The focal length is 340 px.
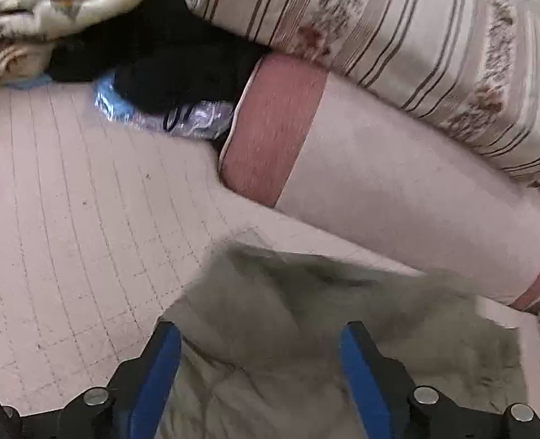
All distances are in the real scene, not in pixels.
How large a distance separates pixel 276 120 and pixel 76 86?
13.85 inches

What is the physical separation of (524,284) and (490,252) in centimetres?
18.3

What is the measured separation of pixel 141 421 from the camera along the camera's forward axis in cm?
6.7

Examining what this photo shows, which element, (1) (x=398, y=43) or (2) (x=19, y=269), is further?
(1) (x=398, y=43)

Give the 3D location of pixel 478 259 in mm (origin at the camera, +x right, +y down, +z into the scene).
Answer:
(425, 74, 601)

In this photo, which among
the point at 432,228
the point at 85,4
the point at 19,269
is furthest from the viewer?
the point at 432,228

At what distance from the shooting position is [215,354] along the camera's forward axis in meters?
0.307

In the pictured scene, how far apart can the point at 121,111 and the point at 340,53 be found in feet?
1.135

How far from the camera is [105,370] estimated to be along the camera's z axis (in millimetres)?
280

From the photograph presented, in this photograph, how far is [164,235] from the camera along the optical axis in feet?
1.349

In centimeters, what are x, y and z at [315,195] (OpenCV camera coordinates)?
(7.2, -3.8, 54.1)

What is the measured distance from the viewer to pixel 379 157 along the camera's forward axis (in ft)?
1.693

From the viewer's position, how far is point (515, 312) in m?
0.678

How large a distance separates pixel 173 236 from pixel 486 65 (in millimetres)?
552

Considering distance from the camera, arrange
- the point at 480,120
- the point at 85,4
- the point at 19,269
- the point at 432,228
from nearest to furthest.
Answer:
the point at 19,269, the point at 85,4, the point at 480,120, the point at 432,228

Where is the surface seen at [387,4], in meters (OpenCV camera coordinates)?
(0.172, -0.317, 0.410)

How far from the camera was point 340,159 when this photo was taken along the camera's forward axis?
20.16 inches

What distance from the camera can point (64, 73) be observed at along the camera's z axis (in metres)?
0.481

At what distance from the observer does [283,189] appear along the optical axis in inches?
21.21

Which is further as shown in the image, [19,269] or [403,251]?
[403,251]

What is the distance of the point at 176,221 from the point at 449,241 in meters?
0.481

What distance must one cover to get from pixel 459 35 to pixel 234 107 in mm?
396

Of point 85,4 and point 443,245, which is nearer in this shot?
point 85,4
